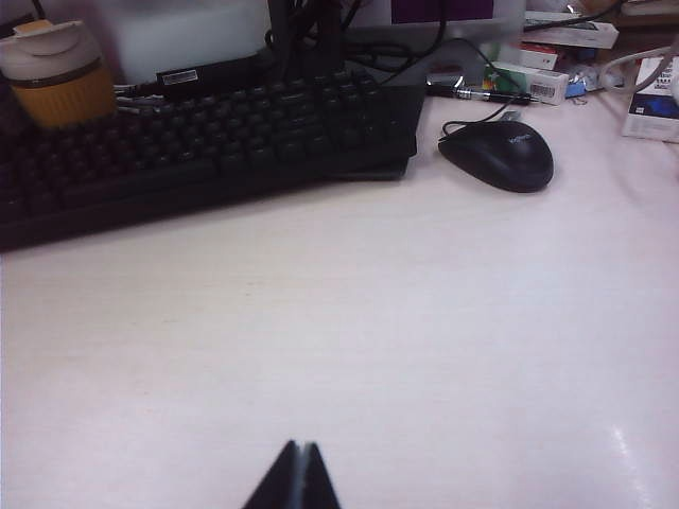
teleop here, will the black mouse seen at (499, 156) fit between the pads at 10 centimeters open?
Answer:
yes
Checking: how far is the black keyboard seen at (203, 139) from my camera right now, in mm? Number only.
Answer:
411
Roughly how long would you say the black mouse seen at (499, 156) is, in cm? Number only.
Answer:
8.9
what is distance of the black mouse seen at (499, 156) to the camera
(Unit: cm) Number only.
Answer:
38.0
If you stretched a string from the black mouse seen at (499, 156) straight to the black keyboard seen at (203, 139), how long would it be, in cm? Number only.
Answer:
24.5
